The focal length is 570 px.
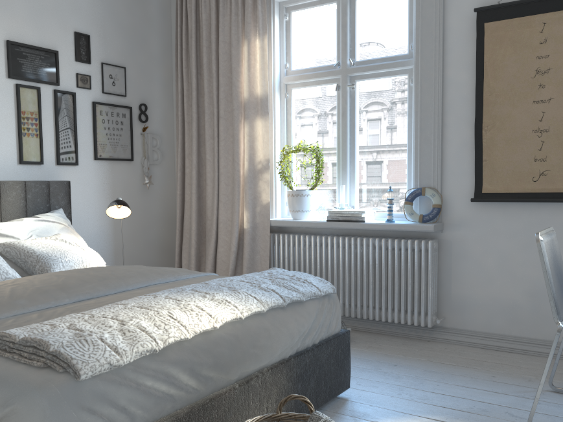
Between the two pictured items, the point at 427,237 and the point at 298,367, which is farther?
the point at 427,237

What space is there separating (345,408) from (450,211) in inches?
62.5

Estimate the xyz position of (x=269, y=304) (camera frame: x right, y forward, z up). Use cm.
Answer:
(-5, 215, -35)

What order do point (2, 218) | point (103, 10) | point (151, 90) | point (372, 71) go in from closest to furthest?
1. point (2, 218)
2. point (372, 71)
3. point (103, 10)
4. point (151, 90)

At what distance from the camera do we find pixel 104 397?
147 cm

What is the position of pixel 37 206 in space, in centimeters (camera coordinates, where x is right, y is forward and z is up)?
(-153, 355, 3)

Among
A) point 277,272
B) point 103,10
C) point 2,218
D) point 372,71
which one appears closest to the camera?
point 277,272

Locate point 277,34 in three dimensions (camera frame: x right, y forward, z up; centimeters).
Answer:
(-3, 428, 130)

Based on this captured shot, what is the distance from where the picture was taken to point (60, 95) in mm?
3875

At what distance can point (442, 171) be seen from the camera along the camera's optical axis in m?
3.63

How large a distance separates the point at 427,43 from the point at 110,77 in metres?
2.25

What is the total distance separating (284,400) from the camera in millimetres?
1767

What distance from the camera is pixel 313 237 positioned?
3.98 metres

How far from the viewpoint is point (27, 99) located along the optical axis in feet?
12.0

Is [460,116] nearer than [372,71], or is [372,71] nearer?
[460,116]

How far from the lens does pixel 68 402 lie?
1.39 metres

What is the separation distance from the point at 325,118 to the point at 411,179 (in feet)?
2.61

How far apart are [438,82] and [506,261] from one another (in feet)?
3.83

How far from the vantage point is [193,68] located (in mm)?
4325

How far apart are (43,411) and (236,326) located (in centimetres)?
76

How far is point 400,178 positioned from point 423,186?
255 mm

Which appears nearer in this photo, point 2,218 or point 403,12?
point 2,218

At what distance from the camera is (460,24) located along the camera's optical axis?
3.54 meters
